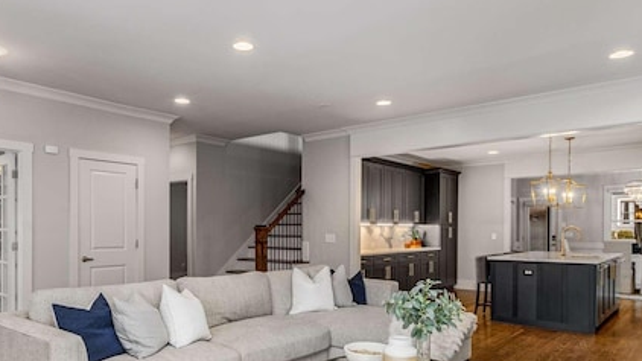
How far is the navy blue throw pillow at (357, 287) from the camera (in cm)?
495.7
